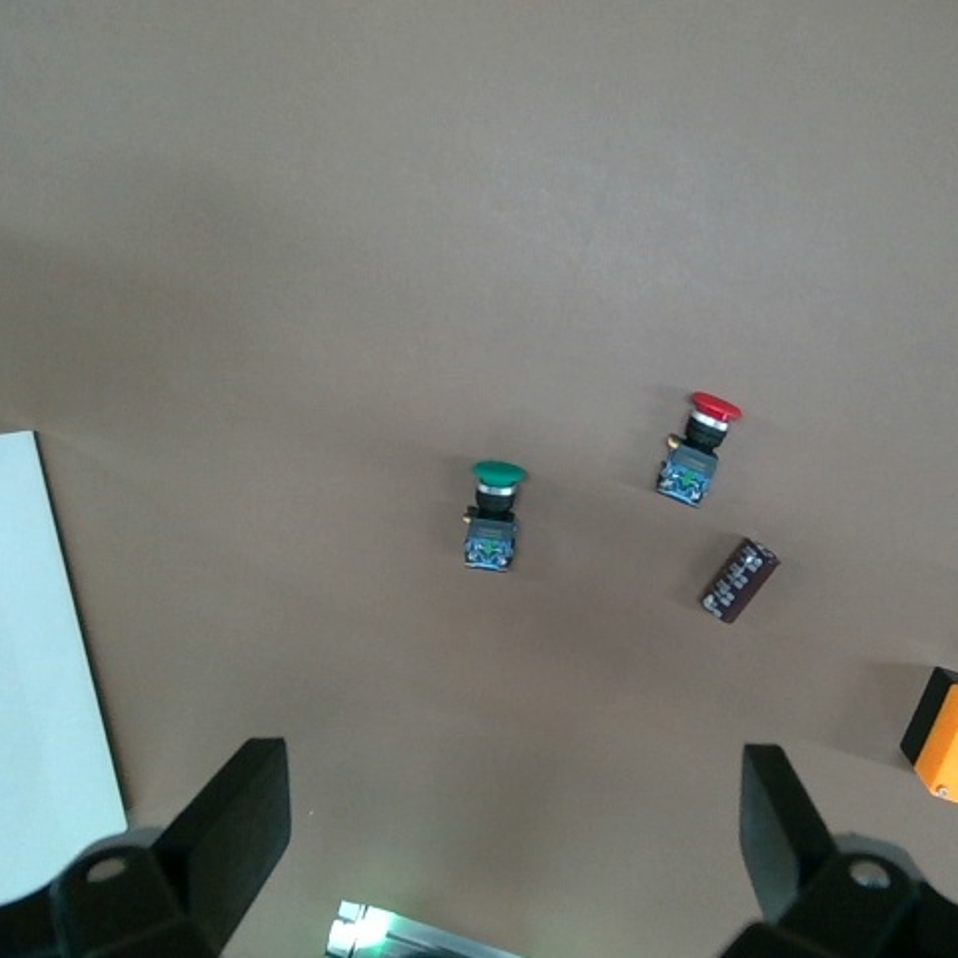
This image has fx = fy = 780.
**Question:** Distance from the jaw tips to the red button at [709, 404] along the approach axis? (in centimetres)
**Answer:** approximately 40.1 centimetres

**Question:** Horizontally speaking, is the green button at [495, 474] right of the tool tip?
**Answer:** no

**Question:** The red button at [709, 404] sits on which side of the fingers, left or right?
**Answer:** right

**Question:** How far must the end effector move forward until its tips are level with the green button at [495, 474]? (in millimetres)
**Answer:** approximately 411 millimetres

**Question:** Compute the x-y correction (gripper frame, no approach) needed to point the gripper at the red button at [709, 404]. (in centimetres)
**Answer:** right: 11.2 centimetres, up: 7.0 centimetres

